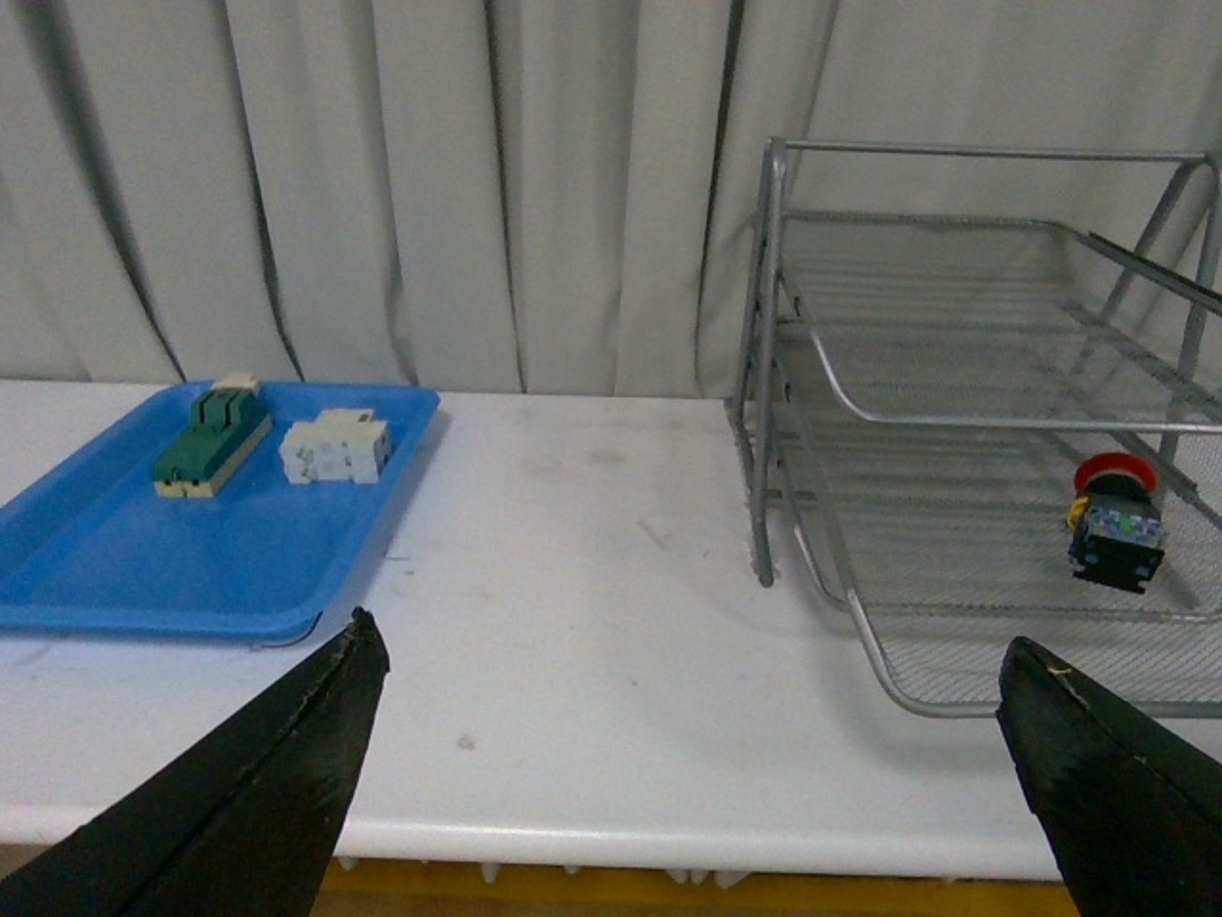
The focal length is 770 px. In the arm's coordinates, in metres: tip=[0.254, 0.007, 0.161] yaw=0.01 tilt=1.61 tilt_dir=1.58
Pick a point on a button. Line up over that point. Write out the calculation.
Button: at (1116, 526)
Going straight down, the gripper lands: below the picture
Error right in the picture ≈ 0.244 m
Error up in the picture ≈ 0.236 m
Picture right, in the arm's axes = (cos(yaw), sin(yaw)) = (cos(0.01), sin(0.01)) = (1.000, 0.010)
Picture up, in the arm's axes = (-sin(yaw), cos(yaw)) = (-0.010, 1.000)
Move = error right × picture right + error up × picture up = 0.244 × (1.000, 0.010) + 0.236 × (-0.010, 1.000) = (0.242, 0.238) m
Goal = tip + move = (0.254, 0.007) + (0.242, 0.238) = (0.496, 0.245) m
Distance to move = √(0.242² + 0.238²) = 0.339 m
Lined up to begin with (within 0.02 m)? 0.339 ≥ 0.02, so no
